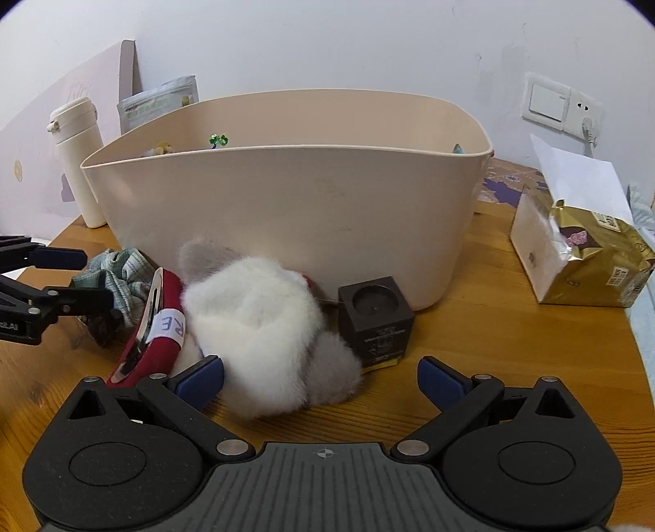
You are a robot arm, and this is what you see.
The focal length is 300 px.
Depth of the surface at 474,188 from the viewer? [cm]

13

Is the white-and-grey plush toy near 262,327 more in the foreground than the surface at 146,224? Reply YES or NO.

YES.

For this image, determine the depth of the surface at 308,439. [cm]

15

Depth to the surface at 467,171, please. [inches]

5

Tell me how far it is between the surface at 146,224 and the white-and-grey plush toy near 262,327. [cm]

12

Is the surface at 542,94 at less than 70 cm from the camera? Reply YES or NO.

YES.

